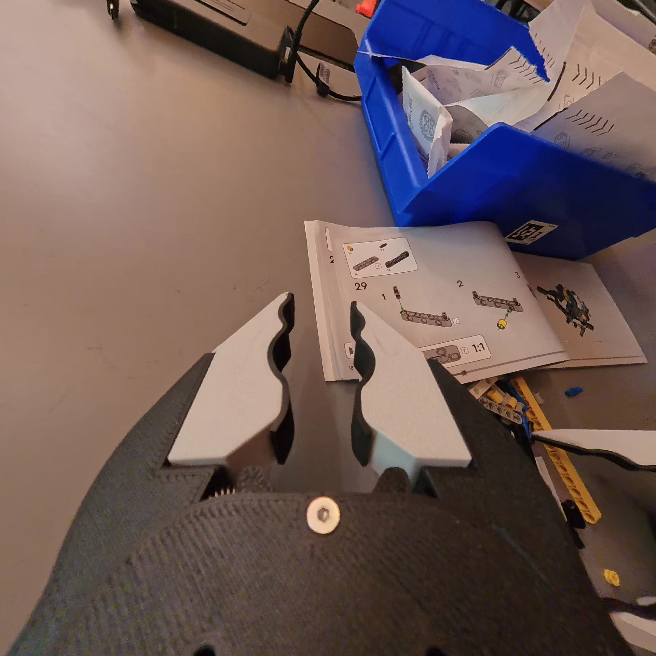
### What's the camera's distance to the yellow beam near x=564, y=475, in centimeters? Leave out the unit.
19.9

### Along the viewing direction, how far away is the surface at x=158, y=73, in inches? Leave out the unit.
8.8

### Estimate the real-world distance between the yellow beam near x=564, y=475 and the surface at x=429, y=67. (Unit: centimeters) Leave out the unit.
34.8

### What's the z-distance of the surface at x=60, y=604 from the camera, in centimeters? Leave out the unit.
4.3

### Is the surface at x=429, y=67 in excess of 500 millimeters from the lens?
no

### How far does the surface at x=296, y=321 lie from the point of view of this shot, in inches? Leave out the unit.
7.0

